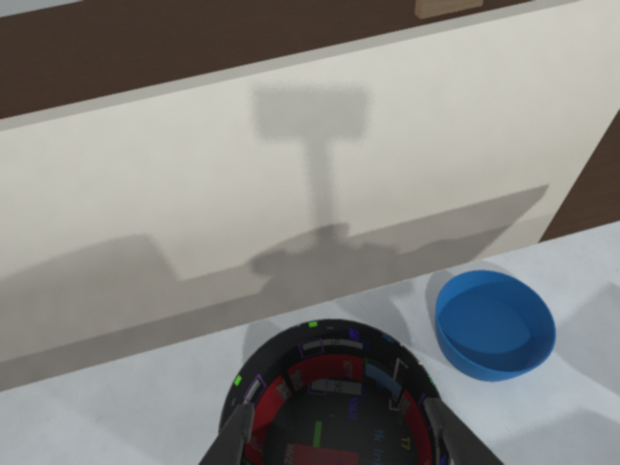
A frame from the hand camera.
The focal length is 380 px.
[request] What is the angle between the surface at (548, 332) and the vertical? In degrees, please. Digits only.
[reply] 7
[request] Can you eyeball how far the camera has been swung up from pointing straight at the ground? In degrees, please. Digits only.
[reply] 39
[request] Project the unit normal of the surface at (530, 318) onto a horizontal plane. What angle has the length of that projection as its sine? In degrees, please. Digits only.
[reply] 80
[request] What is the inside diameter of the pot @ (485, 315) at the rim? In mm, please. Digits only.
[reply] 100
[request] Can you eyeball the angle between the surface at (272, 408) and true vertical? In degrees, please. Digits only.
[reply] 3
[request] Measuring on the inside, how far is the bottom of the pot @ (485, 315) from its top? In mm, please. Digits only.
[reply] 38
